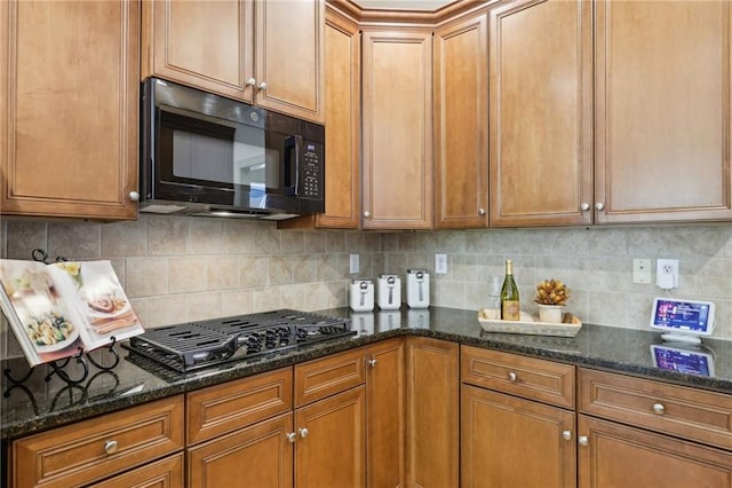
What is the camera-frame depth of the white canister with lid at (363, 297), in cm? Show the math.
Opposite edges: (361, 279), (361, 312)
True size parallel to the image plane: about 18.9 cm
Size in pixels = 312 - 279 = 33 px
Focal length: about 420 px
Depth = focal length * true size / size in pixels = 420 * 18.9 / 33 = 240.5 cm
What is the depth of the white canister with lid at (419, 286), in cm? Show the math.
Opposite edges: (417, 269), (418, 308)
True size parallel to the image plane: about 24.0 cm
Size in pixels = sqrt((418 - 417)^2 + (308 - 269)^2) = 39 px
Depth = focal length * true size / size in pixels = 420 * 24.0 / 39 = 258.5 cm
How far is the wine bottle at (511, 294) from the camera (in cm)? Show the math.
Opposite edges: (509, 259), (509, 321)
True size parallel to the image plane: about 29.3 cm
Size in pixels = 321 - 259 = 62 px
Depth = focal length * true size / size in pixels = 420 * 29.3 / 62 = 198.5 cm
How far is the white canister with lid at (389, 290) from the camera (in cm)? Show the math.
Opposite edges: (389, 274), (389, 310)
True size parallel to the image plane: about 21.3 cm
Size in pixels = 310 - 274 = 36 px
Depth = focal length * true size / size in pixels = 420 * 21.3 / 36 = 248.5 cm
